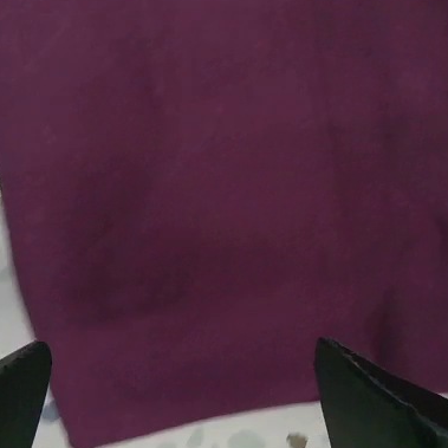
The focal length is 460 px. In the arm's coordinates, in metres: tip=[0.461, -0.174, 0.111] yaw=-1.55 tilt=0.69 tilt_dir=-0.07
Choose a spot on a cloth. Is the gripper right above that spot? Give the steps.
Cloth: at (246, 170)
Spot straight below the gripper: (178, 291)
Offset right in the image: about 0.031 m
Offset up in the image: about 0.058 m
Image right, in the arm's axes = (cos(yaw), sin(yaw)) = (cos(-1.55), sin(-1.55)) = (0.021, -1.000)
Image up, in the arm's axes = (-sin(yaw), cos(yaw)) = (1.000, 0.021)
Move = offset right * image right + offset up * image up = 0.031 * (0.021, -1.000) + 0.058 * (1.000, 0.021) = (0.059, -0.030) m
Target = tip + move = (0.461, -0.174) + (0.059, -0.030) = (0.520, -0.204) m
Length of the move = sqrt(0.059^2 + (-0.030)^2) = 0.066 m
Lined up (within 0.02 m)? 0.066 >= 0.02, so no
